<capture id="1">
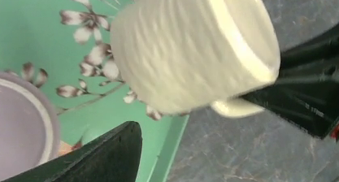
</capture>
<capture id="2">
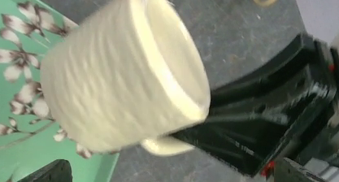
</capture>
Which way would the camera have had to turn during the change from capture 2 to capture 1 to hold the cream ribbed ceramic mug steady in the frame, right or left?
right
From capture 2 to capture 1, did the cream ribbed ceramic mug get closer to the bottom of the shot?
no
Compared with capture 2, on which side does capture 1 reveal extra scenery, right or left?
left
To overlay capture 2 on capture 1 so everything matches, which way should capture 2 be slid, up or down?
up
